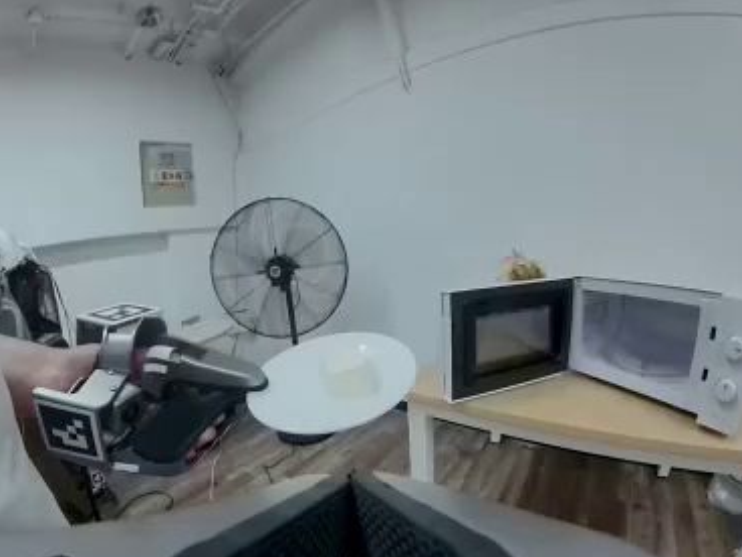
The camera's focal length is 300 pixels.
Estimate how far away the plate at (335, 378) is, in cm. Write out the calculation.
True size: about 14.2 cm
Opposite edges: (249, 397), (416, 371)
Apparent size = sqrt((416 - 249)^2 + (397 - 371)^2) = 169 px
Depth = focal length * true size / apparent size = 300 * 14.2 / 169 = 25.2 cm
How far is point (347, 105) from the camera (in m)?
1.740
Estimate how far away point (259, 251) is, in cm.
162.7
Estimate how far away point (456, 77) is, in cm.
128.6
